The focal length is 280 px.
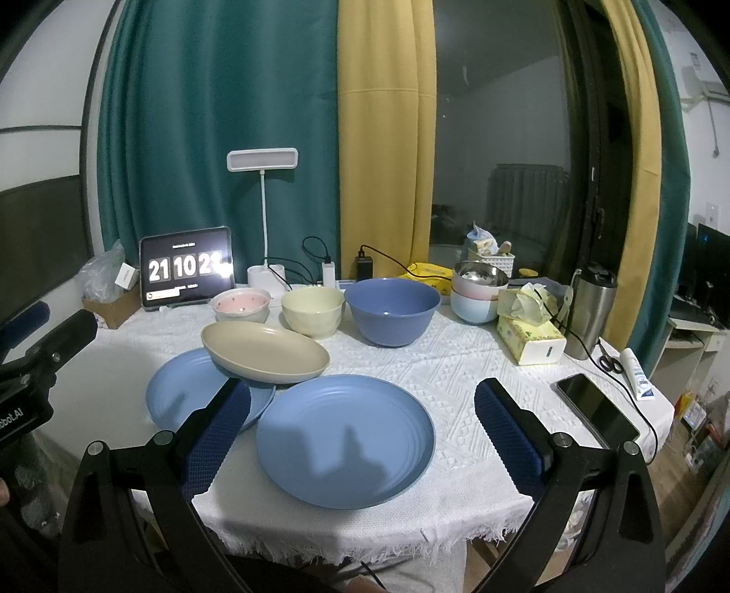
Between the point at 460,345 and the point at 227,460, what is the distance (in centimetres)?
39.9

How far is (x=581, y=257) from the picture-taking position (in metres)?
0.875

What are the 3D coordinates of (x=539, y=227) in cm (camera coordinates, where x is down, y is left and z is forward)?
(-33.5, -84.7, 111.2)

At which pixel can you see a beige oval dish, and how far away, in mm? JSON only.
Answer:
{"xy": [264, 353], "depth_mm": 417}

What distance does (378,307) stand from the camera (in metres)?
0.535

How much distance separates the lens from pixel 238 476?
0.737ft

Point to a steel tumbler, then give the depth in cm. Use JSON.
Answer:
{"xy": [591, 314], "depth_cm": 35.8}

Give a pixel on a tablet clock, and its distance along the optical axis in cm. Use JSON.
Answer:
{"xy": [185, 269], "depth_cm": 56.7}

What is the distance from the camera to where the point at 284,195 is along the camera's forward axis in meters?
0.602

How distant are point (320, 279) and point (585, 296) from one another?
601mm

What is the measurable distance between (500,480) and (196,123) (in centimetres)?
88.2

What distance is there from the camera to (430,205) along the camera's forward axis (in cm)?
62.4

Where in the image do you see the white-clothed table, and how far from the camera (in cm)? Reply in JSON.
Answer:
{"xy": [456, 360], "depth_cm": 42.8}

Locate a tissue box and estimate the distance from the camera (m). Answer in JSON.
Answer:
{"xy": [529, 337], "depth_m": 0.383}

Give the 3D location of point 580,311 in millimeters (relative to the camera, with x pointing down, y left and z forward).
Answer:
(23, -374, 373)

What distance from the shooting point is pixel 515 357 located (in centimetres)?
41.0

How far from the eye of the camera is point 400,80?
1.512 feet

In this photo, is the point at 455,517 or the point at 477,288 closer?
the point at 455,517

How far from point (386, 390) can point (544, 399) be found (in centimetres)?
23.2

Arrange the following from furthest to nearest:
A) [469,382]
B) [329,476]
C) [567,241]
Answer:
[567,241] > [469,382] > [329,476]

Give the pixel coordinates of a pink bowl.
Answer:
(241, 305)

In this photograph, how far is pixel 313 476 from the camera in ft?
0.765
